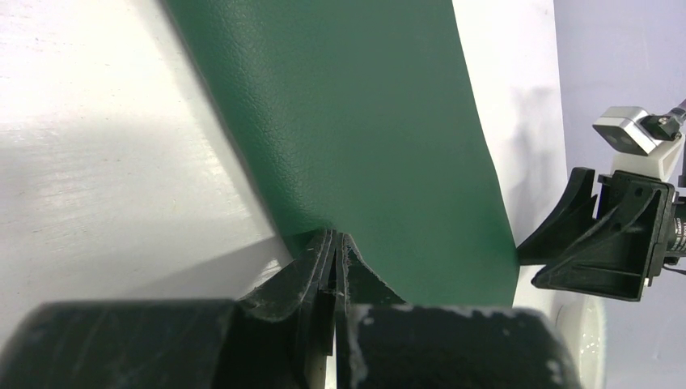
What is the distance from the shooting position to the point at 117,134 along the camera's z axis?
0.109m

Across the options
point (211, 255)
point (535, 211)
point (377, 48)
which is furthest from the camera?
point (535, 211)

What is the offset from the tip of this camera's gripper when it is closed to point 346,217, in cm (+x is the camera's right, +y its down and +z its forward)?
(0.4, -0.7, 1.9)

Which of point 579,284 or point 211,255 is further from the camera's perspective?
point 579,284

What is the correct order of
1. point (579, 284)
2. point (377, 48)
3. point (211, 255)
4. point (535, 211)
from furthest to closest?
point (535, 211), point (579, 284), point (377, 48), point (211, 255)

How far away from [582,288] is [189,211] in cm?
32.7

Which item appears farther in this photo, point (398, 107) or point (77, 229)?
point (398, 107)

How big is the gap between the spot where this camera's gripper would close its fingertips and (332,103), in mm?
62

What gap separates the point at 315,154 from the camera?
0.509ft

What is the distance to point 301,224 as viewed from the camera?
0.150 m

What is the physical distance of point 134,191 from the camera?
0.368ft

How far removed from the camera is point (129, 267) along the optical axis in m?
0.110

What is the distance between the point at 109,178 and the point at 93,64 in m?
0.035

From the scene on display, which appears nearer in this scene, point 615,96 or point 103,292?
point 103,292

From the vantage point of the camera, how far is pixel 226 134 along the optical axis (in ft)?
0.448

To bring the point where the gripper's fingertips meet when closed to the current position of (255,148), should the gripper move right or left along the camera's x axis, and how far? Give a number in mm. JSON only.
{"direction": "left", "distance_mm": 32}

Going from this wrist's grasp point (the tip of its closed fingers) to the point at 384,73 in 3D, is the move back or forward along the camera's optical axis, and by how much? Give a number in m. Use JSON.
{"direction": "forward", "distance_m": 0.045}

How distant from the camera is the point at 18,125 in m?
0.093

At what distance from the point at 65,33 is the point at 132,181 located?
0.045 m

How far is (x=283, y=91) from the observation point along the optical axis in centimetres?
14.3

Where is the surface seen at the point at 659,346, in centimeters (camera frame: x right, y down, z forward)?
(51.8, 24.5, 57.8)

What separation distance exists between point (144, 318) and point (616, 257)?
0.363m

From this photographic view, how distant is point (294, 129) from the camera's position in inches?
5.78

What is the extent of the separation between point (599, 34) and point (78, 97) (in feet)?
2.226

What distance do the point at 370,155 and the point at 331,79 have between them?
1.71 inches

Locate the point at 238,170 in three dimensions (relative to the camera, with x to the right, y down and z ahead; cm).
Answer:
(-4.4, -1.1, 14.0)

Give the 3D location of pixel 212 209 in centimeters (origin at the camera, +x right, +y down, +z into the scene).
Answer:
(-5.1, 0.4, 13.1)
